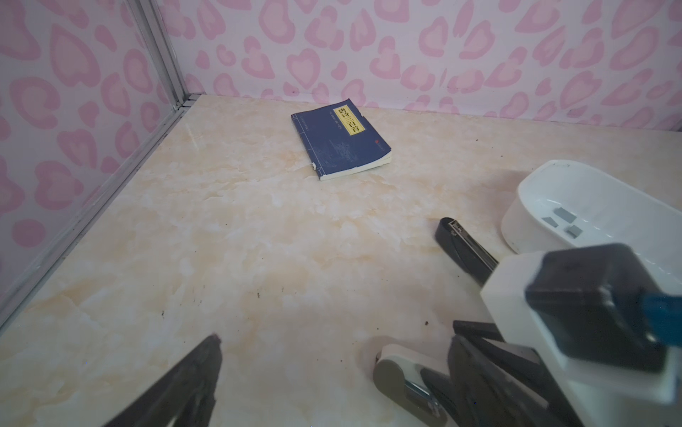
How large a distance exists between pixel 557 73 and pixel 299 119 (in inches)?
21.84

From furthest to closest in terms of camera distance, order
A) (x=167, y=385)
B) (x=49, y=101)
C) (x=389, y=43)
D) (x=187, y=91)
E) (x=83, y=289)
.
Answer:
(x=187, y=91) → (x=389, y=43) → (x=49, y=101) → (x=83, y=289) → (x=167, y=385)

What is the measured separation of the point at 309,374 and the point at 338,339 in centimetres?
3.9

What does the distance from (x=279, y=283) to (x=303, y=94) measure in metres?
0.443

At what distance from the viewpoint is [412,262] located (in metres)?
0.298

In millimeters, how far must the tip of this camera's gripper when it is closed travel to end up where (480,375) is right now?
51

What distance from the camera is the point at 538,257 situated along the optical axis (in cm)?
10.0

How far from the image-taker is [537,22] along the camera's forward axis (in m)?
0.451

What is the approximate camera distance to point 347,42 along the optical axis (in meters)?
0.487

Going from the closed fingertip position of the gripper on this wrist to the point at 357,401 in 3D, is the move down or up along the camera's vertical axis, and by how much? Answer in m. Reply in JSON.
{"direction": "down", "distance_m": 0.103}

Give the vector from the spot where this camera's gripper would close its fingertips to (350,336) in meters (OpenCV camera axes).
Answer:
(0.019, 0.066, 0.147)

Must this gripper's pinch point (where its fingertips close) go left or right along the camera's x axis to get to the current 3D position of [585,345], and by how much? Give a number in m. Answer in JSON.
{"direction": "right", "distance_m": 0.088}

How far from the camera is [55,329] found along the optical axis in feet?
0.755

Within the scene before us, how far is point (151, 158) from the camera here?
0.394 meters

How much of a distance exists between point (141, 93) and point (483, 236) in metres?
0.658

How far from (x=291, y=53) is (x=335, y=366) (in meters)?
0.536

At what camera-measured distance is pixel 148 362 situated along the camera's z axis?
0.218m

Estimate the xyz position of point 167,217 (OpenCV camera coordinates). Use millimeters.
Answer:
(-220, 6, 320)

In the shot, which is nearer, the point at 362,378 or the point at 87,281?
the point at 362,378

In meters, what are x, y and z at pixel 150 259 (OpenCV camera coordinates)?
(-0.213, 0.052, 0.281)

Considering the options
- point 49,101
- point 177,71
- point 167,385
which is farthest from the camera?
point 177,71

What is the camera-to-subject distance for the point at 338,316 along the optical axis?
252 millimetres

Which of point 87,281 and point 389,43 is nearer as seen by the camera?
point 87,281

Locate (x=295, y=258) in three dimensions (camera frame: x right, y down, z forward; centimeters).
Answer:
(-4.5, 5.3, 29.2)

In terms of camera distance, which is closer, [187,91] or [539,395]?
[539,395]

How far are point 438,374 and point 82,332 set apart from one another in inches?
12.71

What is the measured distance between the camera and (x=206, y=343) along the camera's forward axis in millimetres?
89
